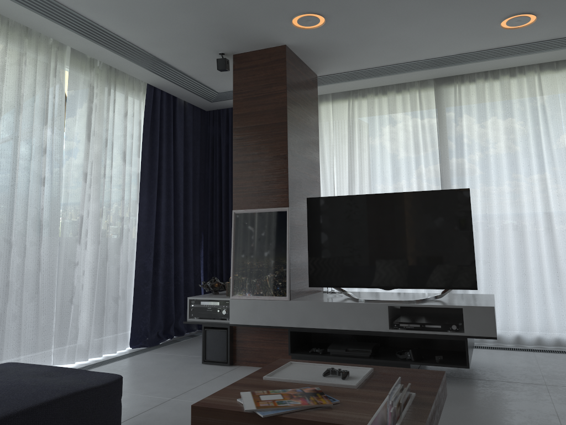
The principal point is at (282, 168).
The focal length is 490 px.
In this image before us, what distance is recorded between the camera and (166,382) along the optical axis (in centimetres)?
333

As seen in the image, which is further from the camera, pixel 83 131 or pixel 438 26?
pixel 83 131

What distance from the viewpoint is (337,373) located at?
81.0 inches

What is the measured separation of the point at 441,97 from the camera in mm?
4935

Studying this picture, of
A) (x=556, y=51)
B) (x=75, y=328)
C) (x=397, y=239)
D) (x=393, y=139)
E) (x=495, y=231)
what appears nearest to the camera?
(x=397, y=239)

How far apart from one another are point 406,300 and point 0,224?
2.89 meters

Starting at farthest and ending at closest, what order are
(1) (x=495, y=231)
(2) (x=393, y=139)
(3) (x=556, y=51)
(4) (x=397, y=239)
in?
(2) (x=393, y=139)
(1) (x=495, y=231)
(3) (x=556, y=51)
(4) (x=397, y=239)

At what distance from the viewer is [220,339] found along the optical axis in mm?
3830

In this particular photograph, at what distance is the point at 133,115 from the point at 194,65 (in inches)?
32.4

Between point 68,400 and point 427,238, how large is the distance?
248 cm

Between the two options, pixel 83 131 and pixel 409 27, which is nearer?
pixel 409 27

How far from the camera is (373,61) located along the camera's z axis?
4438 mm

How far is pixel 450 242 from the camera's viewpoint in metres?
3.46

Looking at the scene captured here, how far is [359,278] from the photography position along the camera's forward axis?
145 inches

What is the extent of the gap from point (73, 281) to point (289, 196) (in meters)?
1.85

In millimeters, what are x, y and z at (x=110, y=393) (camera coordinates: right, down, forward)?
(-801, 1045, 2271)

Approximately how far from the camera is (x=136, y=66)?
175 inches

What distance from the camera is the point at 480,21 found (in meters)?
3.68

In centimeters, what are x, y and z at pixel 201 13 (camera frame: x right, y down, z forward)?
(-58, -111, 349)

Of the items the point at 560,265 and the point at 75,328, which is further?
the point at 560,265

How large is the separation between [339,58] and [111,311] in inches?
119

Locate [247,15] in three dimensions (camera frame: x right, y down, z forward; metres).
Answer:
(-0.25, -1.11, 3.53)

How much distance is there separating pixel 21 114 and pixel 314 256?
2.42 metres
